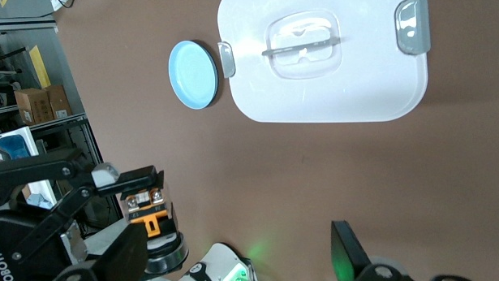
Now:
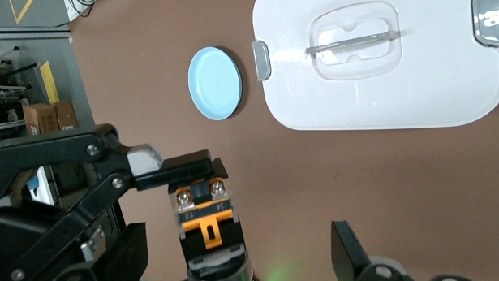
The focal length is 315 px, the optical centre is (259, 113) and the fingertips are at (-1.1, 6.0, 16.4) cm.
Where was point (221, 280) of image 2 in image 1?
[162, 257]
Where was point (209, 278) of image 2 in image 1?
[153, 257]
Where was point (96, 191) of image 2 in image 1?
[69, 199]
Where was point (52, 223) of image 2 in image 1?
[39, 220]
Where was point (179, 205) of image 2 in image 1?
[129, 208]
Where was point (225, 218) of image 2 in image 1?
[162, 215]
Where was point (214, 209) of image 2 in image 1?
[153, 210]
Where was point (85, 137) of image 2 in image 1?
[60, 163]
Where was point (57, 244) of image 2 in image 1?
[43, 235]
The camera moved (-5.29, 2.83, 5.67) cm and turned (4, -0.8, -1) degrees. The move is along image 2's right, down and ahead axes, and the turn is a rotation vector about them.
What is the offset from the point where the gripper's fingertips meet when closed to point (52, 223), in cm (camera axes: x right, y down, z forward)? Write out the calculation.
In image 1: (39, 220)
Lens distortion: too large to triangulate
Depth by eye ~ 14.8 cm
Right of the camera ~ -9.9 cm
Down from the camera ~ 5.2 cm
From the fingertips = (right, down, depth) - fingertips = (-9.9, 5.2, 14.8) - (-1.1, 6.0, 16.4) = (-8.8, -0.8, -1.6) cm
Between the fingers? no
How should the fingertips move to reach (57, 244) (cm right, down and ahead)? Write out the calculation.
In image 1: (43, 235)
Lens distortion: too large to triangulate
Depth by eye ~ 14.7 cm
Right of the camera ~ -9.6 cm
Down from the camera ~ 6.2 cm
From the fingertips = (right, down, depth) - fingertips = (-9.6, 6.2, 14.7) - (-1.1, 6.0, 16.4) = (-8.5, 0.2, -1.7) cm
Between the fingers? no
